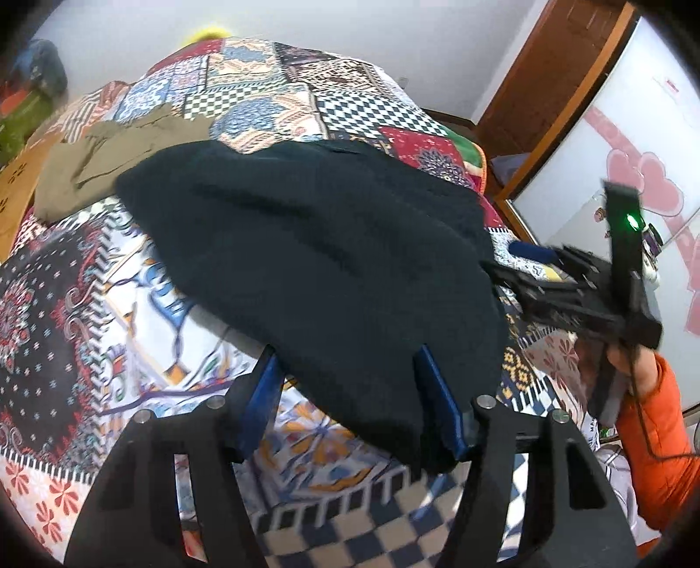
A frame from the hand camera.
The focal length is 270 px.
the point at (390, 483) distance from viewpoint - 9.2 cm
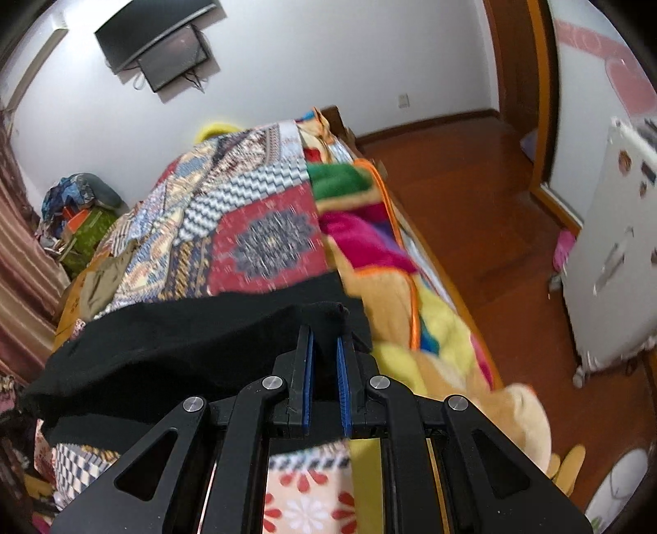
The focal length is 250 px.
the wooden floor at (493, 230) distance from viewpoint - 85.7 cm
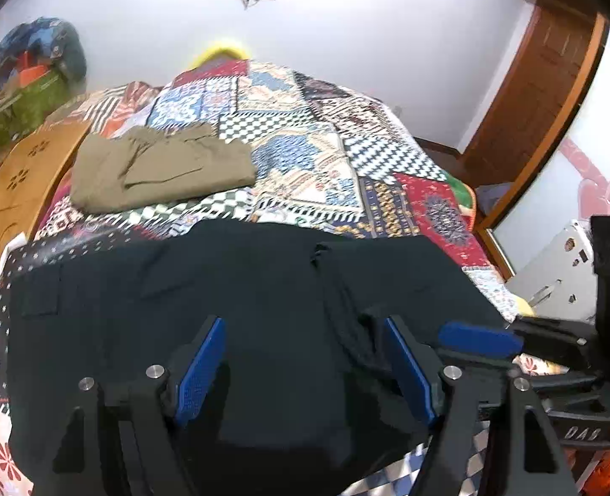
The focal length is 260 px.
the bed at (303, 128) distance from viewpoint - 46.0 cm
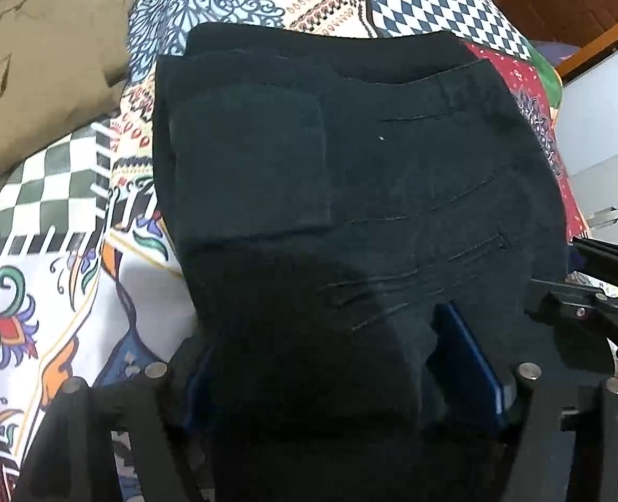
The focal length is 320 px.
the point at (125, 15) distance from viewpoint - 13.1 cm
